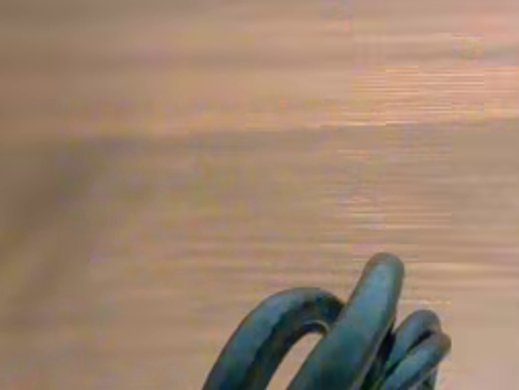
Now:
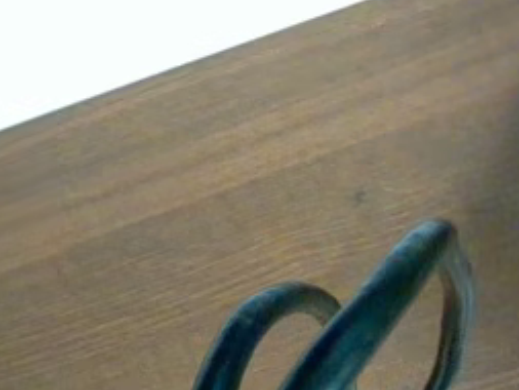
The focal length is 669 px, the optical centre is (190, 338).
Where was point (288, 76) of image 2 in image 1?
out of view
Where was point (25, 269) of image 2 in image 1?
[336, 135]
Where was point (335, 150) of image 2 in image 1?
out of view
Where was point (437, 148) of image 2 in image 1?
out of view
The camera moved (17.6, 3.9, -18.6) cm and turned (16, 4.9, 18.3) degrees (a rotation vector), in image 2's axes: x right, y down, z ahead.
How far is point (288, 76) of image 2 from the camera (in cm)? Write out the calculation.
Match in image 1: out of view, so can't triangulate
Depth: about 63.2 cm
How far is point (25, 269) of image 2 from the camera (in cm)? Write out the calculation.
Match in image 1: (336, 135)
Lens distortion: small
Corrected for the turn = (336, 135) rotated by (-16, -4.9, -18.3) degrees = (234, 302)
Parallax in x = 234 - 25 = 209 px
Pixels from centre = 234 - 190 = 44 px
Depth = (focal length * move right - pixels from centre * move ahead) / parallax = (669 * 17.6 - 44 * (-18.6)) / 209 = (11774.4 - (-818.4)) / 209 = 12592.8 / 209 = 60.3 cm
